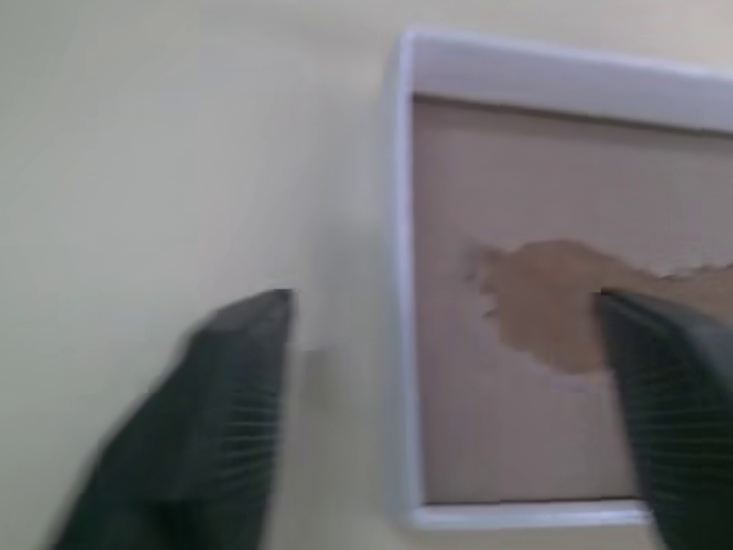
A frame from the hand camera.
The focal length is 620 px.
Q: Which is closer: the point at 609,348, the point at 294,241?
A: point at 609,348
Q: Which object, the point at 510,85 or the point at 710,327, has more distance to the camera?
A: point at 510,85
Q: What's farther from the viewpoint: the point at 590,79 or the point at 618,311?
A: point at 590,79
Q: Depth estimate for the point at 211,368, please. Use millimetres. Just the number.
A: 71
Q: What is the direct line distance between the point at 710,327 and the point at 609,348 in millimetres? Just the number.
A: 21
